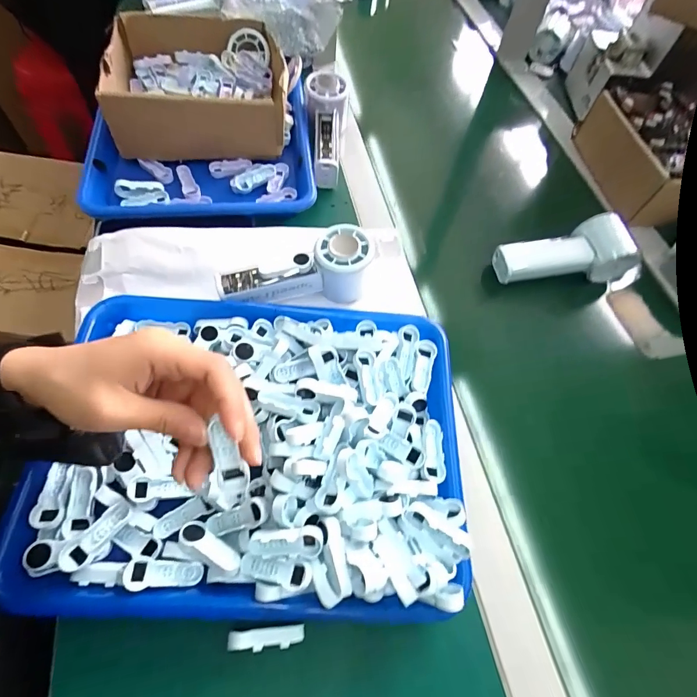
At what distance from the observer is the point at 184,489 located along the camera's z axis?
30.2 centimetres

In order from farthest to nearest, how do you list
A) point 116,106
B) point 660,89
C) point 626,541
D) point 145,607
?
1. point 626,541
2. point 660,89
3. point 116,106
4. point 145,607

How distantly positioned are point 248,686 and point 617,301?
59.5 cm

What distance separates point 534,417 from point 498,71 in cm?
67.8

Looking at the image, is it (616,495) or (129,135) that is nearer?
(129,135)

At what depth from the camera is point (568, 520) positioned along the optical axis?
0.754 m

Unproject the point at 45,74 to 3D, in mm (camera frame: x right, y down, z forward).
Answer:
(-751, -679, 967)

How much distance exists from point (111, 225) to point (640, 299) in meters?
0.643

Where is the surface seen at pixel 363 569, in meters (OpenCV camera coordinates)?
(0.010, 0.148, 0.260)

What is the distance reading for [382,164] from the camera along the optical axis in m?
1.473

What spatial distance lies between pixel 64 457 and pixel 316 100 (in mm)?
489

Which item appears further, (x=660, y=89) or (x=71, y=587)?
(x=660, y=89)

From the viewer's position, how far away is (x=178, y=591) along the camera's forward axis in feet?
0.878

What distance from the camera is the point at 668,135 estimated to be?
1.646 ft

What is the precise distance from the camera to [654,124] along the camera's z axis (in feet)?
1.666

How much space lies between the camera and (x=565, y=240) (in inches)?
17.33

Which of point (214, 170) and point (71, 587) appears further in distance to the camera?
point (214, 170)

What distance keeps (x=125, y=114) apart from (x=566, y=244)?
508 millimetres

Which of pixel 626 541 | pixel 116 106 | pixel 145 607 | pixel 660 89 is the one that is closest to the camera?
pixel 145 607

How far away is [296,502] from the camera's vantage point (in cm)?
28.6

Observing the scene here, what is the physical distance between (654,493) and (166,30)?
1066mm

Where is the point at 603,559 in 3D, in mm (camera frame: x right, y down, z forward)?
(462, 383, 707)

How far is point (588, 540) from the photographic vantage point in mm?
728
